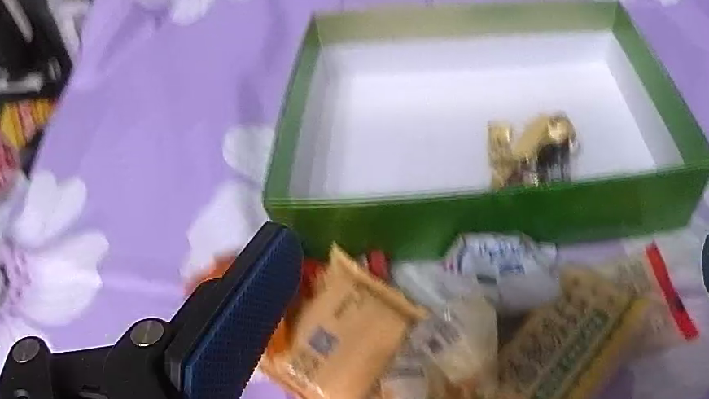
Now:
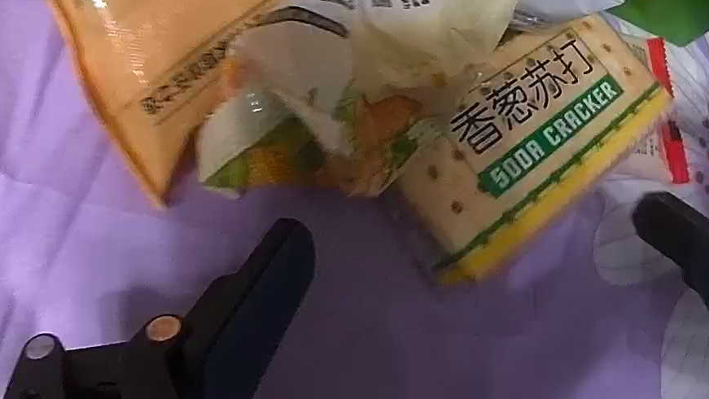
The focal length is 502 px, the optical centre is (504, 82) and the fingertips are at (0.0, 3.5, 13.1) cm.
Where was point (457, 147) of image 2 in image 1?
[515, 385]
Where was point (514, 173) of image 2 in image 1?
[549, 389]
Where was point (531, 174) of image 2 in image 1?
[560, 386]
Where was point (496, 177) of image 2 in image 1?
[540, 395]
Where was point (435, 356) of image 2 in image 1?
out of view
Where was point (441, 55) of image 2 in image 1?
[472, 360]
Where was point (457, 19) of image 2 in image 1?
[473, 341]
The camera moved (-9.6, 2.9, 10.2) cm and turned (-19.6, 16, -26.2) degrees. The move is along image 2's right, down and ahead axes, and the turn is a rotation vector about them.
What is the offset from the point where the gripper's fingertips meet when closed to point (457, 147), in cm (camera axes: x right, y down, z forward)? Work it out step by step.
Same point in image 1: (515, 385)
Lens distortion: too large to triangulate
Depth ~ 13.9 cm
Right of the camera = (x - centre x) * depth / focal length = (457 - 504) * 13.9 / 502 = -1.3 cm
Down from the camera = (y - centre y) * depth / focal length = (147 - 82) * 13.9 / 502 = 1.8 cm
From the fingertips = (right, down, depth) - fingertips = (-1.3, 1.8, 13.9) - (0.0, 3.5, 13.1) = (-1.3, -1.7, 0.8) cm
Would closing now pinch that exact spot? maybe
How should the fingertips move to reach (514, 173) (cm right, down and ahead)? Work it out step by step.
Same point in image 1: (549, 389)
Lens distortion: too large to triangulate
Depth ~ 14.2 cm
Right of the camera = (x - centre x) * depth / focal length = (514 - 504) * 14.2 / 502 = 0.3 cm
Down from the camera = (y - centre y) * depth / focal length = (173 - 82) * 14.2 / 502 = 2.6 cm
From the fingertips = (right, down, depth) - fingertips = (0.3, 2.6, 14.2) - (0.0, 3.5, 13.1) = (0.3, -0.9, 1.1) cm
Would closing now pinch that exact spot? maybe
